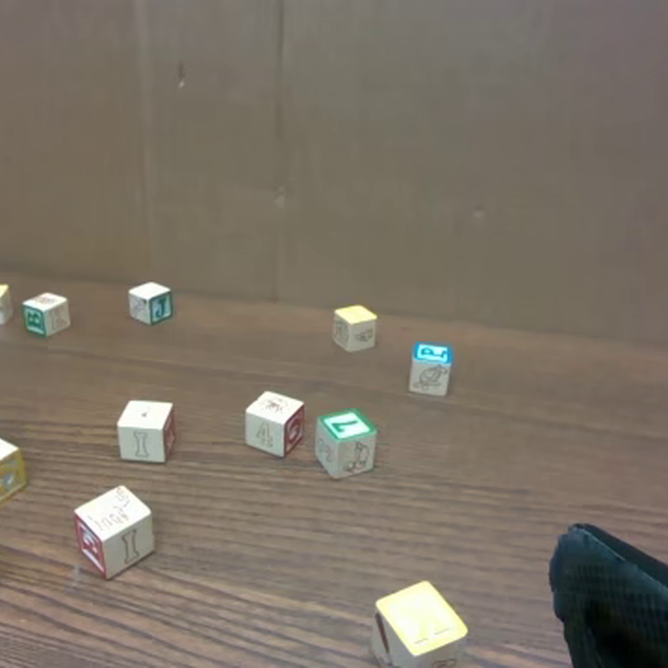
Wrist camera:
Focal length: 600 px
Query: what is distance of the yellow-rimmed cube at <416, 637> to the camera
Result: 25.1 cm
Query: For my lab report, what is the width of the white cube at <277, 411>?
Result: 4.3 cm
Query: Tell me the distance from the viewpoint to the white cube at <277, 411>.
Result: 40.6 cm
